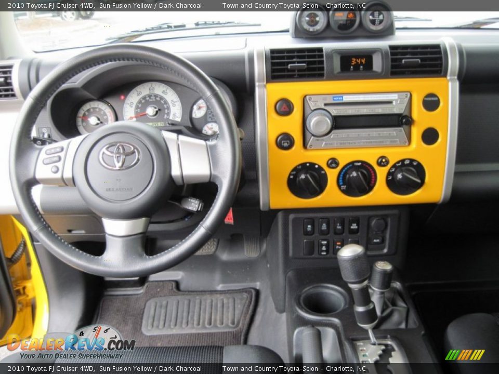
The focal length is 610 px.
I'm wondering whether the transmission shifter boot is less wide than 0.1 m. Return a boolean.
True
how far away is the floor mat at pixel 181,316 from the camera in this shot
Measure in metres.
~1.479 m.
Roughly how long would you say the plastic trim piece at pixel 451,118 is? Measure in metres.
~0.299 m.
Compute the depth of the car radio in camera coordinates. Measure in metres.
~1.143 m.
